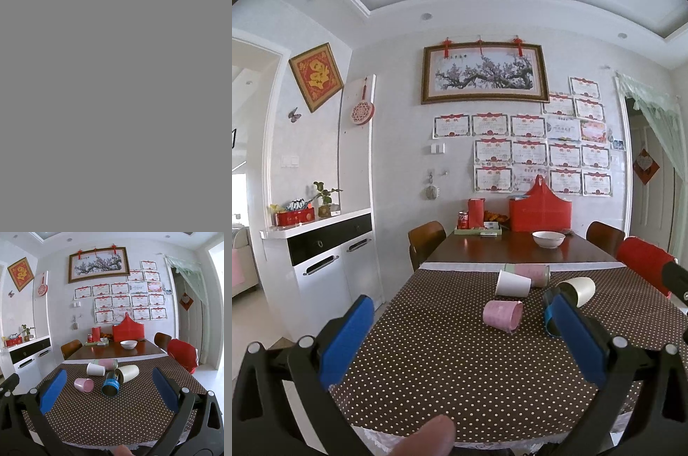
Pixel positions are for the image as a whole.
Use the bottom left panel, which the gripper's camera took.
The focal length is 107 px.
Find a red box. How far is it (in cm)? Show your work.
Location: (128, 332)
Opposite edges: (112, 327), (143, 325)
Size in pixels = sqrt((143 - 112)^2 + (327 - 325)^2) = 31 px
Actual size: about 41.9 cm
Depth = focal length * actual size / size in pixels = 107 * 41.9 / 31 = 144.6 cm
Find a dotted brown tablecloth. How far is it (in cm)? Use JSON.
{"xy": [109, 418], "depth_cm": 27.6}
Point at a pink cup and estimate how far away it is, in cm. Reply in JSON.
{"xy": [84, 385], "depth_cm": 39.9}
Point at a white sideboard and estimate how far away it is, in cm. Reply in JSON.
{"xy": [28, 357], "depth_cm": 108.1}
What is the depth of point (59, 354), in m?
1.728
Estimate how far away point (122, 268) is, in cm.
139.5
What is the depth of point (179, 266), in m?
1.258
